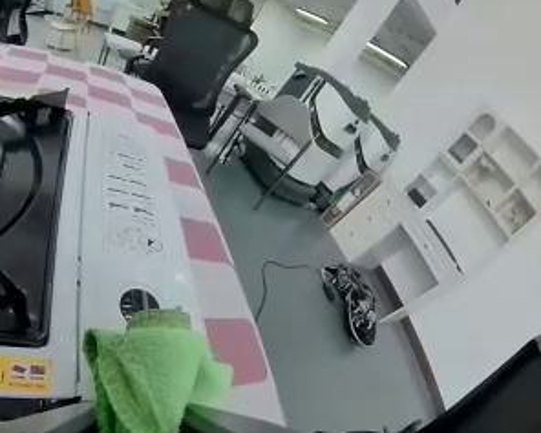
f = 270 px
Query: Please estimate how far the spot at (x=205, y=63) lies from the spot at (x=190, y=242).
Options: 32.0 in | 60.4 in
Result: 60.4 in
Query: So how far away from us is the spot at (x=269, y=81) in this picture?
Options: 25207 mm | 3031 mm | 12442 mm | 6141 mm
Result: 6141 mm
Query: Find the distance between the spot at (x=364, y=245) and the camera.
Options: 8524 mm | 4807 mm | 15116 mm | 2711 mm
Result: 2711 mm
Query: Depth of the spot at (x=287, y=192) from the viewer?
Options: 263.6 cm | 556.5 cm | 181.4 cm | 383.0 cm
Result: 263.6 cm
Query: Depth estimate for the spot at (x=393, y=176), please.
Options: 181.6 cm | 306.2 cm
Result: 306.2 cm
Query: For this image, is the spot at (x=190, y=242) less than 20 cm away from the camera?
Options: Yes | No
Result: No
